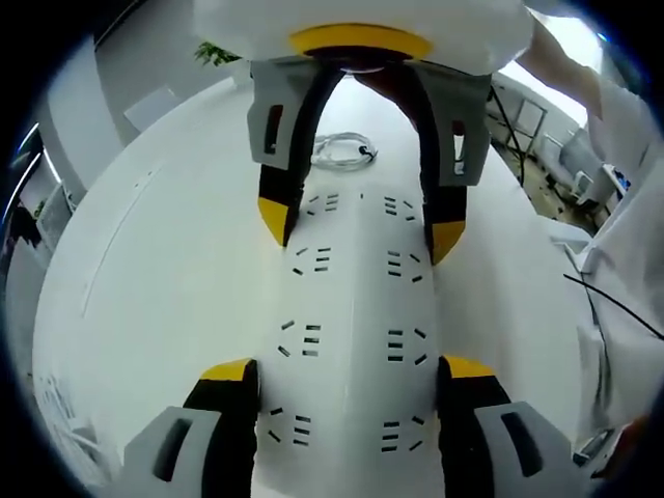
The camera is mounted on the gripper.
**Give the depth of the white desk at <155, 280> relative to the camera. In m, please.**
0.148 metres.

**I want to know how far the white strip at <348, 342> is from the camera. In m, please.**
0.092 metres.

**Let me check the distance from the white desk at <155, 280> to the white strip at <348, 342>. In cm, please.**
18.5 centimetres.

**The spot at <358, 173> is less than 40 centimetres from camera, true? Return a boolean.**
True

